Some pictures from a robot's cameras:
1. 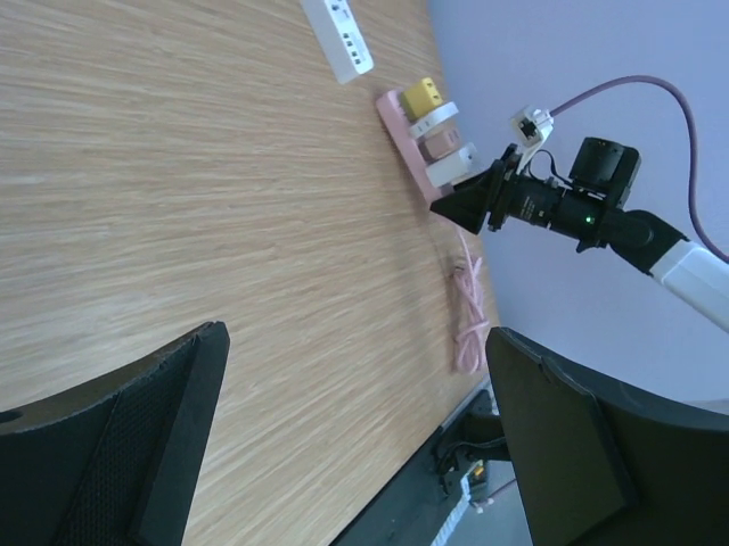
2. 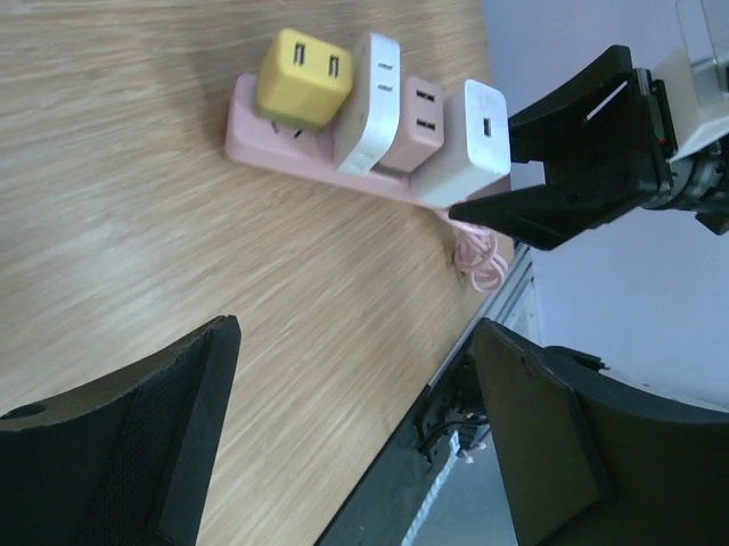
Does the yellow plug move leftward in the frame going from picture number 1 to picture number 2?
yes
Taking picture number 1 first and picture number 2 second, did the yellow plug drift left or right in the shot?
left
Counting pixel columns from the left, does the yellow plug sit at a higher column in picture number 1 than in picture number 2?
yes
